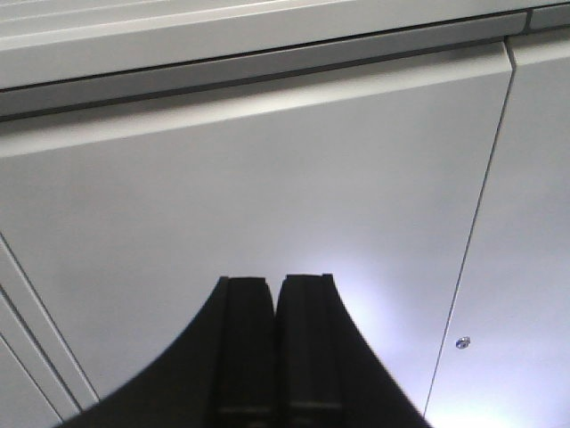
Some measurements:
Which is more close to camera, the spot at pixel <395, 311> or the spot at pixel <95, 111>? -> The spot at pixel <95, 111>
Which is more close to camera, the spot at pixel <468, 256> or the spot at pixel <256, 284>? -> The spot at pixel <256, 284>
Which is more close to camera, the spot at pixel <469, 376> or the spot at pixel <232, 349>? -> The spot at pixel <232, 349>
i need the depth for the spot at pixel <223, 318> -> Around 8.8 cm
